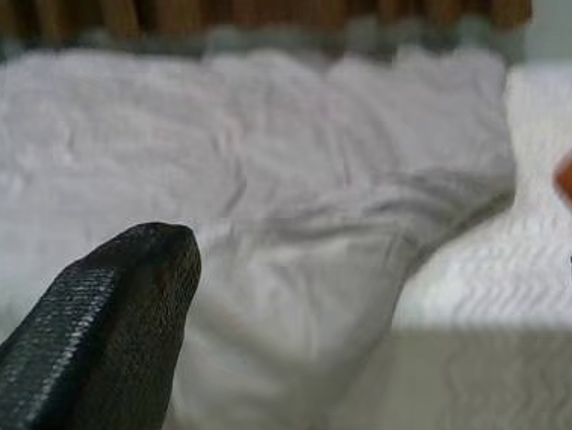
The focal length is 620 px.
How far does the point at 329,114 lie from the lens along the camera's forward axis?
1.158 meters

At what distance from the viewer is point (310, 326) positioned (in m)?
0.647

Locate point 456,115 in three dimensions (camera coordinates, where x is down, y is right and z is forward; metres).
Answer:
(-0.174, 0.300, 1.051)

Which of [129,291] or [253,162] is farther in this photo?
[253,162]

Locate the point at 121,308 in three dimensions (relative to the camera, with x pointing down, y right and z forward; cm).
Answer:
(1.1, -1.9, 7.5)

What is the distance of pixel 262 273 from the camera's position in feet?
2.230

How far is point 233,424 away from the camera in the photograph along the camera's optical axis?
0.638m

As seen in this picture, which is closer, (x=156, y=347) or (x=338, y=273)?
(x=156, y=347)

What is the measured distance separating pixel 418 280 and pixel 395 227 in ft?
0.221

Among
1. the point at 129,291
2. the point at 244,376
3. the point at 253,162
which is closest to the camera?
the point at 129,291

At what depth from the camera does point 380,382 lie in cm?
69.5

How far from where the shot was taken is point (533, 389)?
675mm

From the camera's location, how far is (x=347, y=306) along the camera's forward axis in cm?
65.5

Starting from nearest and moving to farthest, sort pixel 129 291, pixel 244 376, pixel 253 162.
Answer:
1. pixel 129 291
2. pixel 244 376
3. pixel 253 162

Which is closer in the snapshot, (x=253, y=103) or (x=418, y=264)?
(x=418, y=264)

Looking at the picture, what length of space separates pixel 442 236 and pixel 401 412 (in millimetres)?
214

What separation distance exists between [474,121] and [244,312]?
1.920 ft

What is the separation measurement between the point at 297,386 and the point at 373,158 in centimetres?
41.2

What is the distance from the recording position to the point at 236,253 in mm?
698

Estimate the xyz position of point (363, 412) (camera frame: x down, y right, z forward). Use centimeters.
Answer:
(23.0, 9.2, 71.7)

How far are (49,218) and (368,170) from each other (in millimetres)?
451

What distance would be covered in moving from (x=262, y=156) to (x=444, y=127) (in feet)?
1.009

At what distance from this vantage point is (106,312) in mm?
73
